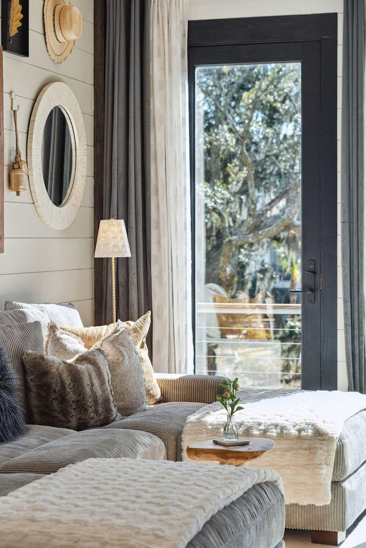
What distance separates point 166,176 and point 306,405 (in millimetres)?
1951

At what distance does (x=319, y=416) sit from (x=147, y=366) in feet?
3.20

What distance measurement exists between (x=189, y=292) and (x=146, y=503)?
9.56ft

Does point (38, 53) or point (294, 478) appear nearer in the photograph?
point (294, 478)

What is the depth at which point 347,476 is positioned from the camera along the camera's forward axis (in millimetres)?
3018

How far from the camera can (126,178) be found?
15.4 ft

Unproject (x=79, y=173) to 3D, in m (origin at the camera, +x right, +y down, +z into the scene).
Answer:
(-0.66, -0.64, 4.49)

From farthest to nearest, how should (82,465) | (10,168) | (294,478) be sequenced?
(10,168)
(294,478)
(82,465)

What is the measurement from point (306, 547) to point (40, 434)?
1.19 meters

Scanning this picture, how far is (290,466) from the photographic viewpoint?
2889 mm

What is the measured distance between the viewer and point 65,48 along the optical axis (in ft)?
14.0

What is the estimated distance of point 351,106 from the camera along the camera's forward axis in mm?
4379

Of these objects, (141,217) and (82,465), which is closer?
(82,465)

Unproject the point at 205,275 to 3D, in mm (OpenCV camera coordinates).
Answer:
(153, 10, 4793)

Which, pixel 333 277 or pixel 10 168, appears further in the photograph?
pixel 333 277

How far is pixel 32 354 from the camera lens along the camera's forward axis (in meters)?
3.04

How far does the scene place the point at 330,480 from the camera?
288cm

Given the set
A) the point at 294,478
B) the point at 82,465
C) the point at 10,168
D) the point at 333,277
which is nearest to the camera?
the point at 82,465

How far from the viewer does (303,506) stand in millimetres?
2949

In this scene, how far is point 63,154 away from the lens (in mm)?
4305

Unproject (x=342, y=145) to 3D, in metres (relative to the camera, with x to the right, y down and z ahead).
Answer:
(0.99, -0.80, 4.39)

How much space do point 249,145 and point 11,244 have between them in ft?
5.88

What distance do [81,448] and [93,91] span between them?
112 inches
